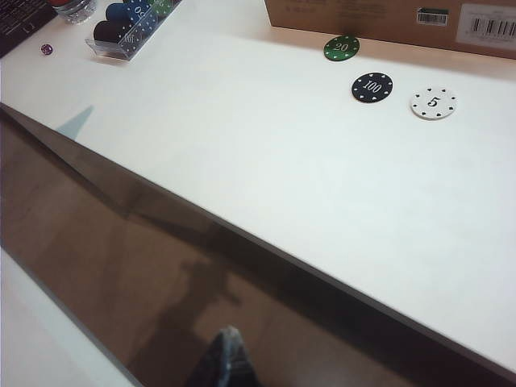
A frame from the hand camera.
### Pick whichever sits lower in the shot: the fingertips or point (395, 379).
Point (395, 379)

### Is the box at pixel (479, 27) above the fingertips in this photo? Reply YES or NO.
YES

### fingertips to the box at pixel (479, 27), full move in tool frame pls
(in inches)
Right 7.8 inches / up 1.4 inches / forward 11.9 inches

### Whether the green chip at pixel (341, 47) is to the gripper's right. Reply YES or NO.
YES

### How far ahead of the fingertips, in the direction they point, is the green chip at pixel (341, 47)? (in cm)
36.8 centimetres

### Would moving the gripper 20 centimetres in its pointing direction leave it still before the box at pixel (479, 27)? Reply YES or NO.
YES

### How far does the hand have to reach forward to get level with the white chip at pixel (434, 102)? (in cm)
26.7 centimetres

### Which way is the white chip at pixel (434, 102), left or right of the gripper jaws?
Right

